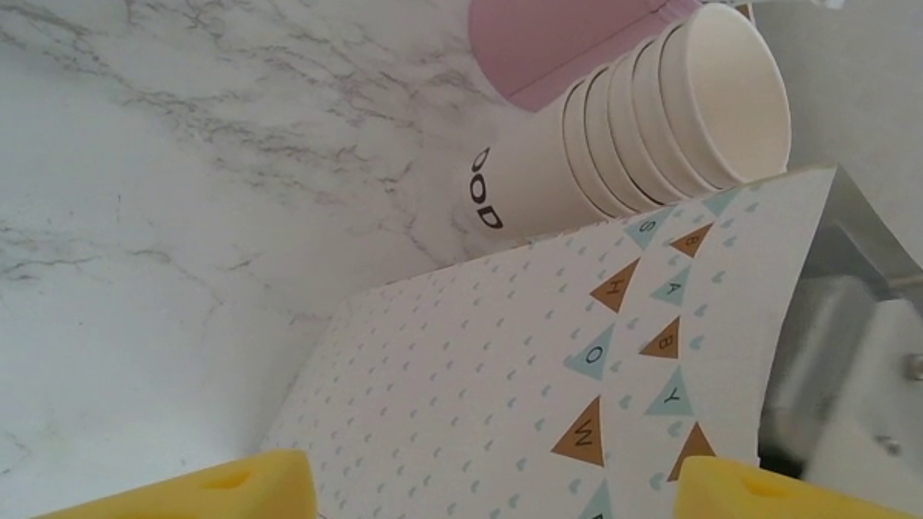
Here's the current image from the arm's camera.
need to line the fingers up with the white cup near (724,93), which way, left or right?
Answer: right
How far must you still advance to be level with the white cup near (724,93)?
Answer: 21.5 centimeters
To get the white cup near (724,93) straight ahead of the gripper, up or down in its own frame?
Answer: up
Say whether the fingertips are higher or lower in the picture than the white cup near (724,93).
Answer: lower
